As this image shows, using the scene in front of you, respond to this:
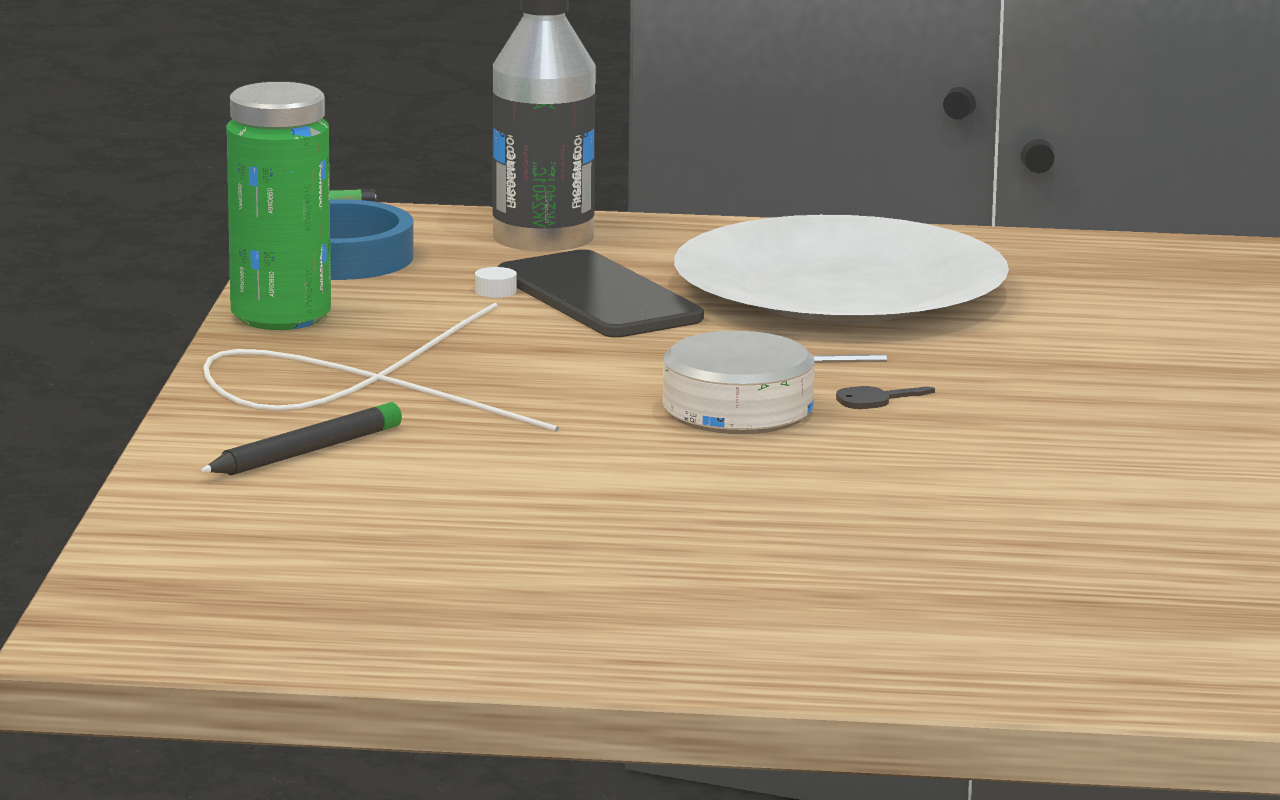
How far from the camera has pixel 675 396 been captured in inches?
92.88

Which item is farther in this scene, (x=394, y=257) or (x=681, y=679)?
(x=394, y=257)

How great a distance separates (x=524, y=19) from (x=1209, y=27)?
0.896 metres

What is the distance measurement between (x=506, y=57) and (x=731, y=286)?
213 mm

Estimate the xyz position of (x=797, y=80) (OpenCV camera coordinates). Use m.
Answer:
(0.134, -0.271, 3.589)

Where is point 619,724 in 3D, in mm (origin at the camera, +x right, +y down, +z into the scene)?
(-10, 153, 1994)

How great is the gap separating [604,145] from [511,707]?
12.693 feet

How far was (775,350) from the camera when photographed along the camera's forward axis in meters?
2.379

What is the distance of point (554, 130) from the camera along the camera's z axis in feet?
8.670

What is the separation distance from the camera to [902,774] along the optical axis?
78.28 inches

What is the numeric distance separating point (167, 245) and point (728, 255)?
111.13 inches

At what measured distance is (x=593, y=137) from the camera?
266.9cm

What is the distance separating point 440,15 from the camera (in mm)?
6512

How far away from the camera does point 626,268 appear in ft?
8.559

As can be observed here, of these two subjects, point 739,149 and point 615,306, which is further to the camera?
point 739,149

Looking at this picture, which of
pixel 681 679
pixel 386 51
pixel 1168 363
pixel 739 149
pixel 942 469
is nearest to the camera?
pixel 681 679

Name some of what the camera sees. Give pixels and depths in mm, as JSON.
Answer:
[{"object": "cap", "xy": [495, 282], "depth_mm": 2575}, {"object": "marker", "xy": [306, 439], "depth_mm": 2304}]

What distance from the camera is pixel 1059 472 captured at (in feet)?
7.540
